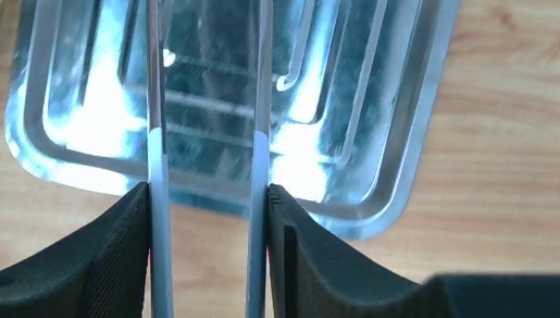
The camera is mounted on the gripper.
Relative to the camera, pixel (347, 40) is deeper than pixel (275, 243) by 183 mm.
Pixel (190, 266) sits 312 mm from the camera.
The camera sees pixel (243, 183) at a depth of 303 mm.
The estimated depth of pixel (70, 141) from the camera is 290 mm.
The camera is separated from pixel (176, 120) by 294 mm.
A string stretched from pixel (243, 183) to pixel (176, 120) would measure 59 mm.
